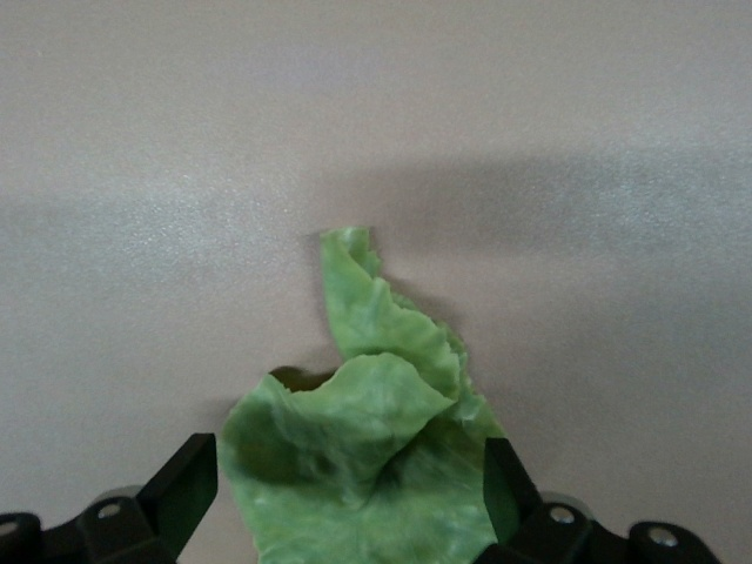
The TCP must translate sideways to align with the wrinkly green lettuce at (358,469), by 3mm right.
